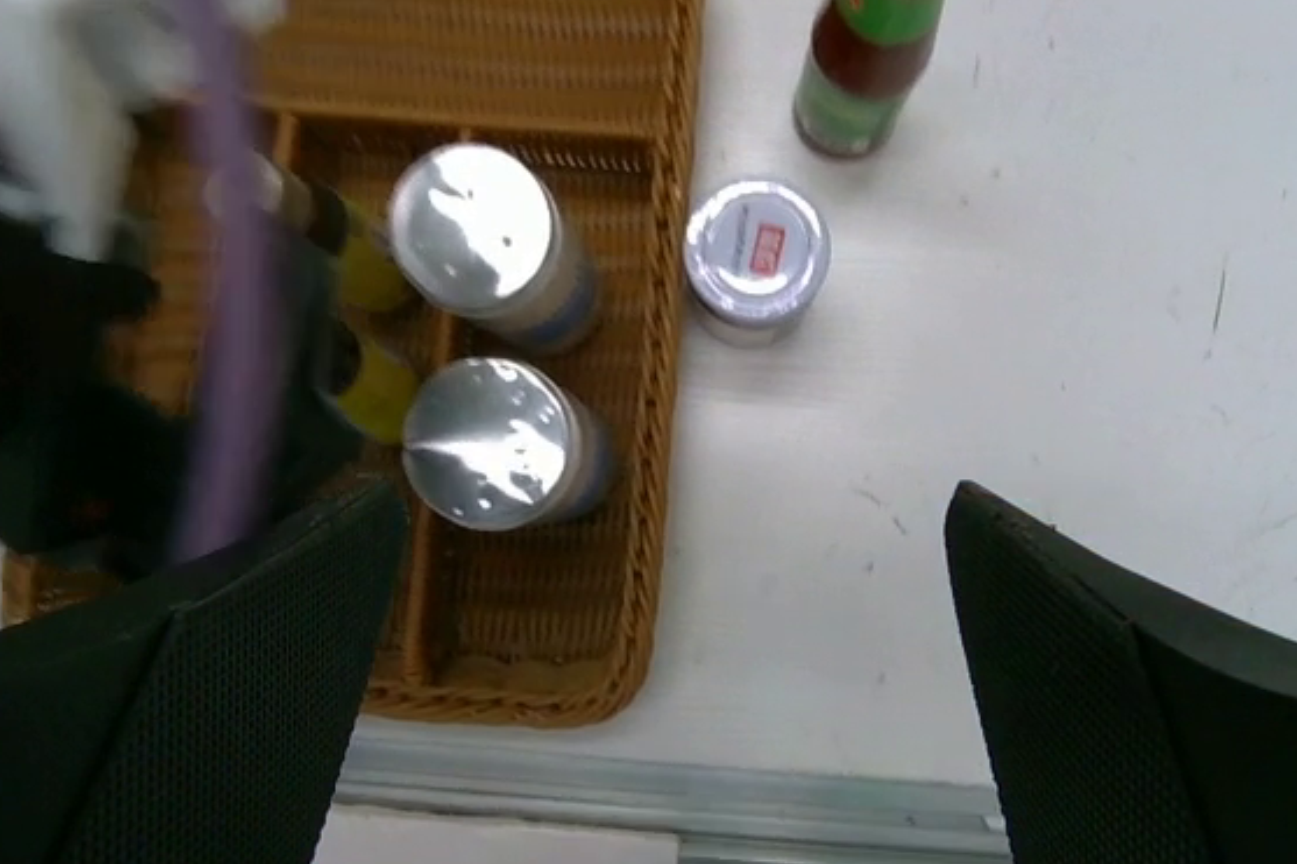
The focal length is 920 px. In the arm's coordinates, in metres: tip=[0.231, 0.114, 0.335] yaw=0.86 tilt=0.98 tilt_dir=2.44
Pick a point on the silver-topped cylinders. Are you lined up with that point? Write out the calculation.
Silver-topped cylinders: pixel (506, 445)
Spot straight below the gripper: (713, 493)
Gap right in the picture ≈ -0.066 m
Gap up in the picture ≈ 0.016 m
Picture right, in the arm's axes = (cos(yaw), sin(yaw)) = (cos(0.86), sin(0.86)) = (0.652, 0.758)
Picture up, in the arm's axes = (-sin(yaw), cos(yaw)) = (-0.758, 0.652)
Move = gap right × picture right + gap up × picture up = -0.066 × (0.652, 0.758) + 0.016 × (-0.758, 0.652) = (-0.055, -0.040) m
Target = tip + move = (0.231, 0.114) + (-0.055, -0.040) = (0.176, 0.074) m
Length of the move = √((-0.055)² + (-0.040)²) = 0.068 m
Lined up (within 0.02 m)? 0.068 ≥ 0.02, so no
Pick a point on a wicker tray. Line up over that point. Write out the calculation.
Wicker tray: pixel (525, 15)
Spot straight below the gripper: (713, 493)
Gap right in the picture ≈ -0.098 m
Gap up in the picture ≈ 0.248 m
Picture right, in the arm's axes = (cos(yaw), sin(yaw)) = (cos(0.86), sin(0.86)) = (0.652, 0.758)
Picture up, in the arm's axes = (-sin(yaw), cos(yaw)) = (-0.758, 0.652)
Move = gap right × picture right + gap up × picture up = -0.098 × (0.652, 0.758) + 0.248 × (-0.758, 0.652) = (-0.252, 0.087) m
Target = tip + move = (0.231, 0.114) + (-0.252, 0.087) = (-0.021, 0.201) m
Length of the move = √((-0.252)² + 0.087²) = 0.267 m
Lined up already (within 0.02 m)? 0.267 ≥ 0.02, so no
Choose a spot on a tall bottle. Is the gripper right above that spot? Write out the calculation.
Tall bottle: pixel (879, 26)
Spot straight below the gripper: (713, 493)
Gap right in the picture ≈ 0.065 m
Gap up in the picture ≈ 0.176 m
Picture right, in the arm's axes = (cos(yaw), sin(yaw)) = (cos(0.86), sin(0.86)) = (0.652, 0.758)
Picture up, in the arm's axes = (-sin(yaw), cos(yaw)) = (-0.758, 0.652)
Move = gap right × picture right + gap up × picture up = 0.065 × (0.652, 0.758) + 0.176 × (-0.758, 0.652) = (-0.091, 0.164) m
Target = tip + move = (0.231, 0.114) + (-0.091, 0.164) = (0.140, 0.278) m
Length of the move = √((-0.091)² + 0.164²) = 0.188 m
Lined up (within 0.02 m)? 0.188 ≥ 0.02, so no
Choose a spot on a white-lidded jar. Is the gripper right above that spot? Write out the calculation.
White-lidded jar: pixel (757, 259)
Spot straight below the gripper: (713, 493)
Gap right in the picture ≈ 0.020 m
Gap up in the picture ≈ 0.096 m
Picture right, in the arm's axes = (cos(yaw), sin(yaw)) = (cos(0.86), sin(0.86)) = (0.652, 0.758)
Picture up, in the arm's axes = (-sin(yaw), cos(yaw)) = (-0.758, 0.652)
Move = gap right × picture right + gap up × picture up = 0.020 × (0.652, 0.758) + 0.096 × (-0.758, 0.652) = (-0.060, 0.078) m
Target = tip + move = (0.231, 0.114) + (-0.060, 0.078) = (0.171, 0.192) m
Length of the move = √((-0.060)² + 0.078²) = 0.098 m
Lined up (within 0.02 m)? 0.098 ≥ 0.02, so no
